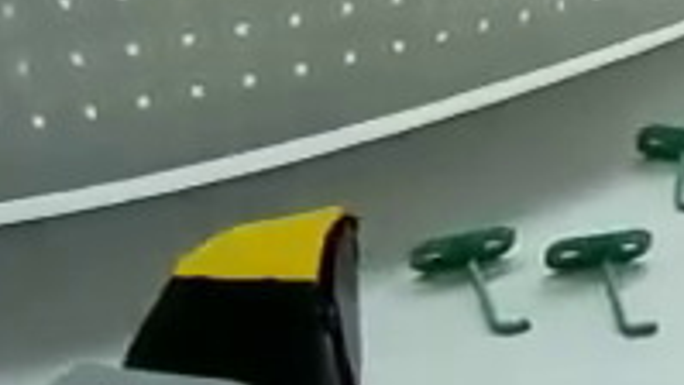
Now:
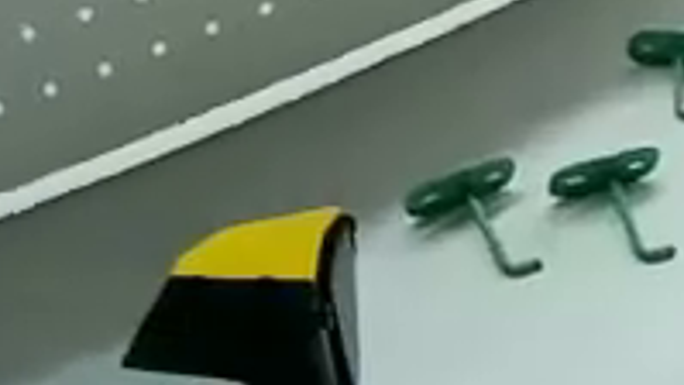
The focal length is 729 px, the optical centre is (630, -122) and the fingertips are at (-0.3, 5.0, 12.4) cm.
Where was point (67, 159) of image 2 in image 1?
[98, 177]
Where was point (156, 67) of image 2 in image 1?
[192, 107]
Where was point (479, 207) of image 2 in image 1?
[477, 271]
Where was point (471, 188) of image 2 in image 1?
[471, 253]
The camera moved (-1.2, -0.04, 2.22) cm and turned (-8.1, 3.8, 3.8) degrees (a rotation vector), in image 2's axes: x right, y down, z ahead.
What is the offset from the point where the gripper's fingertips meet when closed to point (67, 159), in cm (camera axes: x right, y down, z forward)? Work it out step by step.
Match in image 1: (98, 177)
Lens distortion: too large to triangulate
Estimated depth ≈ 21.6 cm
Right of the camera ≈ -23.2 cm
Down from the camera ≈ 11.6 cm
Offset = (right, down, depth) - fingertips = (-23.2, 11.6, 21.6) - (-0.3, 5.0, 12.4) = (-22.9, 6.6, 9.2) cm
If I closed now, would that point be between the fingertips? no
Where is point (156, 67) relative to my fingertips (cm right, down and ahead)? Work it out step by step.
Match in image 1: (192, 107)
Lens distortion: too large to triangulate
Estimated depth ≈ 24.4 cm
Right of the camera ≈ -19.3 cm
Down from the camera ≈ 7.7 cm
Offset = (right, down, depth) - fingertips = (-19.3, 7.7, 24.4) - (-0.3, 5.0, 12.4) = (-19.0, 2.7, 12.0) cm
If I closed now, would that point be between the fingertips? no
